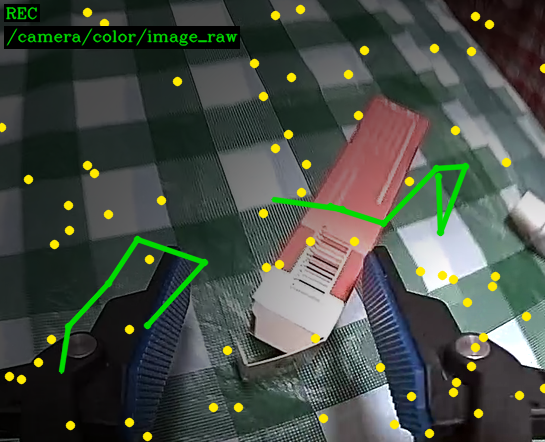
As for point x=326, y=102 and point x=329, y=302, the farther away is point x=326, y=102.
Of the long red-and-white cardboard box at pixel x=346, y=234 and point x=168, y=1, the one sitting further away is point x=168, y=1.
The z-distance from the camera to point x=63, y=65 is 21 cm.
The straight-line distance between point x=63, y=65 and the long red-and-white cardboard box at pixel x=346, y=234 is 17 cm.
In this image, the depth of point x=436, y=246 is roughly 19 cm.
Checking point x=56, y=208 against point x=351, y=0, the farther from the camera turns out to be point x=351, y=0.
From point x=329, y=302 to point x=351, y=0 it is 22 cm.
